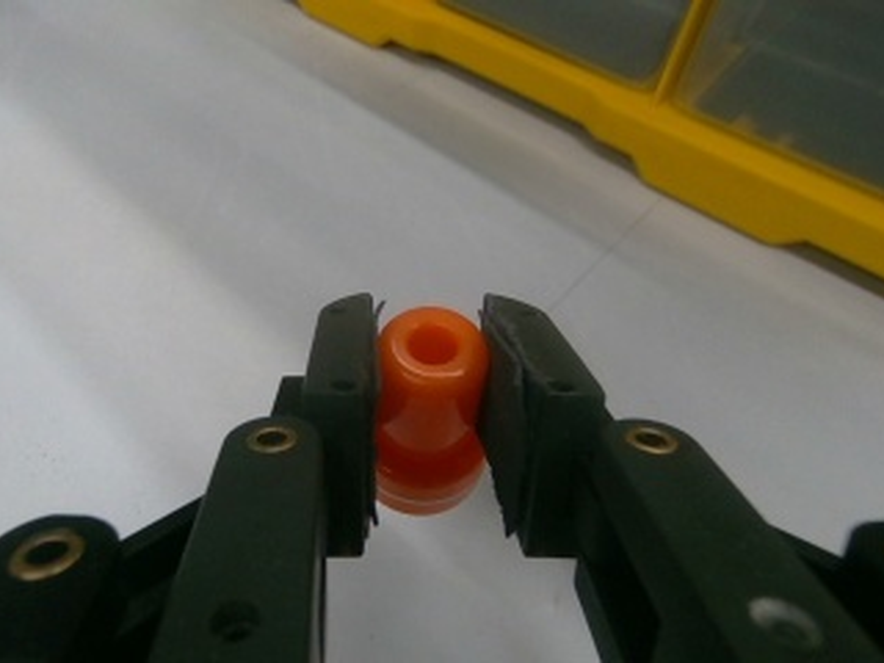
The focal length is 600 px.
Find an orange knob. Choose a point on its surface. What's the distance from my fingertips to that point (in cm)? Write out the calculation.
Where the fingertips would meet: at (427, 366), depth ≈ 11.2 cm
Orange knob: at (432, 352), depth ≈ 9.8 cm
Ahead = object depth − fingertip depth = 9.8 − 11.2 = -1.4 cm
Right of the fingertips ≈ 0.0 cm
Down from the fingertips ≈ -0.3 cm
Distance = √(ahead² + right² + down²) = √((-1.4)² + 0.0² + (-0.3)²) = 1.4 cm
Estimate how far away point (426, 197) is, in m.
0.223
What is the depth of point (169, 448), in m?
0.160
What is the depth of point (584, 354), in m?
0.180
